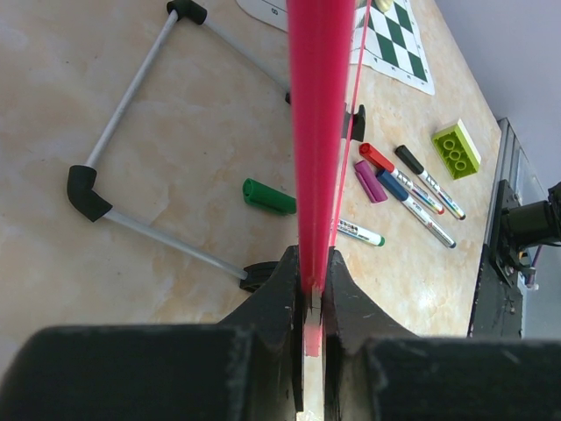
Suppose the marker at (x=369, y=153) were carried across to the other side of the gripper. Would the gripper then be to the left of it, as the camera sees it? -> No
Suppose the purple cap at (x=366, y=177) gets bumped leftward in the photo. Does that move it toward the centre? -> Yes
